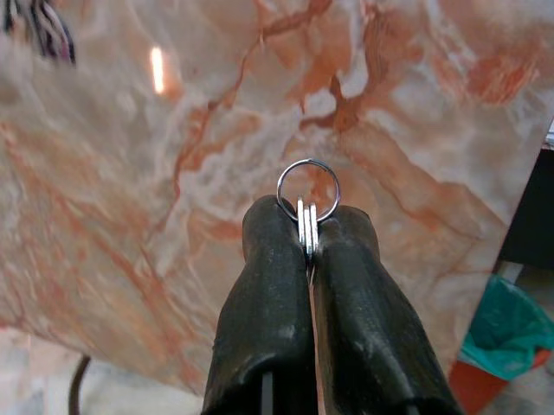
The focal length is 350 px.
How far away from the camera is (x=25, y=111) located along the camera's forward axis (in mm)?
396

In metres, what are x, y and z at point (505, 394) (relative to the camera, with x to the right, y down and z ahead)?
(0.579, 0.472, 0.858)

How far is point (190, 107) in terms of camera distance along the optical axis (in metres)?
0.317

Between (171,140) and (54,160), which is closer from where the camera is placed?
(171,140)

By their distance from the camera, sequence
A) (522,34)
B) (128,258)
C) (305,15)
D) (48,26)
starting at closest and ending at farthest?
(522,34) → (305,15) → (48,26) → (128,258)

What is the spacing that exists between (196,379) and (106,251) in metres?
0.249

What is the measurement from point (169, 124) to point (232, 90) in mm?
79

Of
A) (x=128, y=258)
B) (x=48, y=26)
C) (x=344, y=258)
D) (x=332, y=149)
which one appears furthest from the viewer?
(x=128, y=258)

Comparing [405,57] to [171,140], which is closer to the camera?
[405,57]

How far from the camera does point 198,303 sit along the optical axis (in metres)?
0.447

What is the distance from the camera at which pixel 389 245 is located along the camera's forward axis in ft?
1.017

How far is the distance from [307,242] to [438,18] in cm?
21.3

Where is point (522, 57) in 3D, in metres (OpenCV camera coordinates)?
(0.158, -0.096, 0.217)

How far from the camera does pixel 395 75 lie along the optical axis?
24.6cm

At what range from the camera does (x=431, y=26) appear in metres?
0.226

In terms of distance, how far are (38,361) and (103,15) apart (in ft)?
3.105

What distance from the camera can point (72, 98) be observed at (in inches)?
14.24

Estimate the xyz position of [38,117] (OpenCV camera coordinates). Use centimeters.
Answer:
(-27.1, -10.4, 39.3)

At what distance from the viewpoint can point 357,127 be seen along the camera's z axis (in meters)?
0.272

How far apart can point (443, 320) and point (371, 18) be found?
0.273 m

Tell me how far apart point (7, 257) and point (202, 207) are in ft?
1.424

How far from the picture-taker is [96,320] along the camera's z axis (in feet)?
1.858
